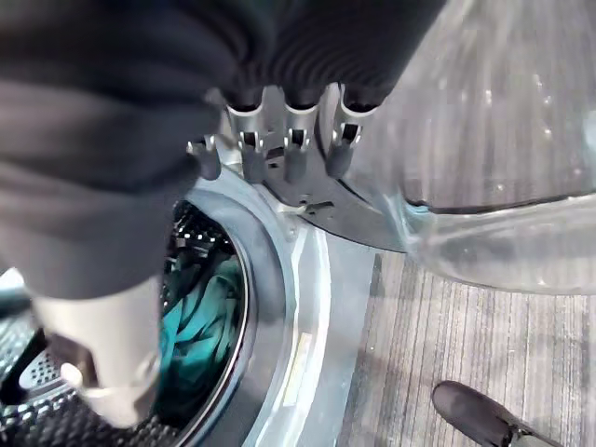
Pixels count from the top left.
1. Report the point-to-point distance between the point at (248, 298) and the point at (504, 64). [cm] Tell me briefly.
Estimated: 39.1 cm.
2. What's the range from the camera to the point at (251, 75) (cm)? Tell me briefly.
I'd estimate 7.1 cm.
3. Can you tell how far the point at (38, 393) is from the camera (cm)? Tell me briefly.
Roughly 47.8 cm.
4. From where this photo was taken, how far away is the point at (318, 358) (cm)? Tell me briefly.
Depth: 41.9 cm.
